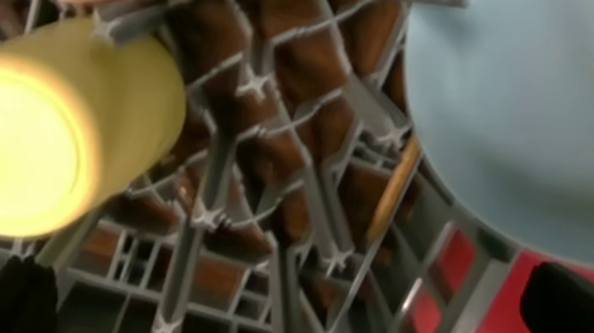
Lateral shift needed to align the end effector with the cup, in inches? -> It comes to 2.8 inches to the left.
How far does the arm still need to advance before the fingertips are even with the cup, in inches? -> 2.0 inches or so.
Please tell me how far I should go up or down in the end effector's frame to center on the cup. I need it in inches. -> That's 0.3 inches up, gripper frame.
